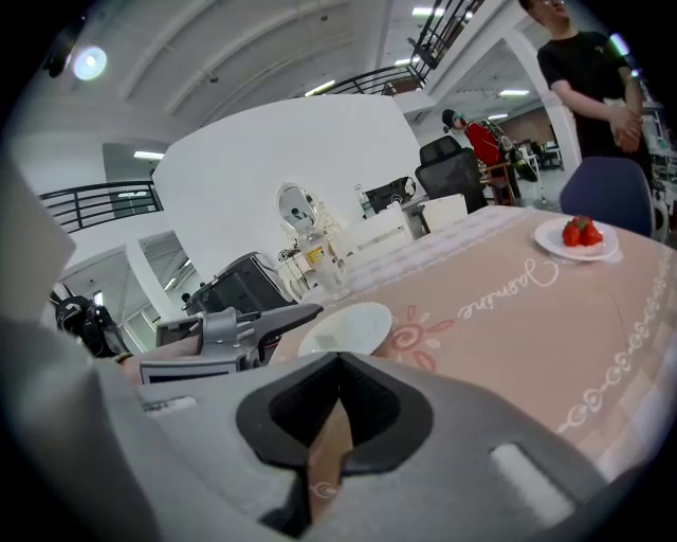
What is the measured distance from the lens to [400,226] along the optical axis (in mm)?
695

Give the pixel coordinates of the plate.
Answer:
(346,328)

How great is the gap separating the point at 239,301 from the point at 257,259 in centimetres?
50.5

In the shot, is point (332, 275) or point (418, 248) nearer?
point (332, 275)

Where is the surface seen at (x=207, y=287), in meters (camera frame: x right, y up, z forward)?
(-1.638, -0.190, 1.661)

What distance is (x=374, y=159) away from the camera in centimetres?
159.4

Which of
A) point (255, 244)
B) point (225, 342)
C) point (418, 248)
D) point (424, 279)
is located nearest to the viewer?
point (225, 342)

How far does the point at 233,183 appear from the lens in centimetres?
172.7

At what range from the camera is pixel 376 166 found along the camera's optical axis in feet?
5.321

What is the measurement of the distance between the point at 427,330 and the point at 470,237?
0.267 meters

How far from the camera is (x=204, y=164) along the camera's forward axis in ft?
5.355

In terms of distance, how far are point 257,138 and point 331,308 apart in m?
2.350

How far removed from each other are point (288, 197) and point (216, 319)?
1.971m

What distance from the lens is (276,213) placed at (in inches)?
72.39

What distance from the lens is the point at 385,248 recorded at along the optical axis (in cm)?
75.3

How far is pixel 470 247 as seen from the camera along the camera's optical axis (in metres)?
0.266

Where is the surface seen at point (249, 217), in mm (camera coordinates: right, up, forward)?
(-1178, 712, 1868)

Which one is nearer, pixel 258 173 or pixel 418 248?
pixel 418 248
